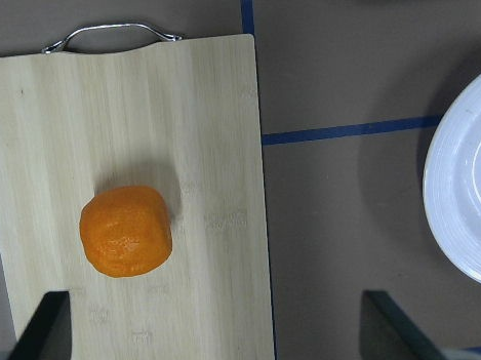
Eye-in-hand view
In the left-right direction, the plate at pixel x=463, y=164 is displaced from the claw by 23 cm to the right.
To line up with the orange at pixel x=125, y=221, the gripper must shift left.
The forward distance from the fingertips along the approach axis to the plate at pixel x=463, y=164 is 25 cm.
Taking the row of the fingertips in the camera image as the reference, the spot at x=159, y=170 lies above it.
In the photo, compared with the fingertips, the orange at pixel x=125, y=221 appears higher.
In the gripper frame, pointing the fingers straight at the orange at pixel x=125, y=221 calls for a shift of 5 cm to the left and 3 cm down.
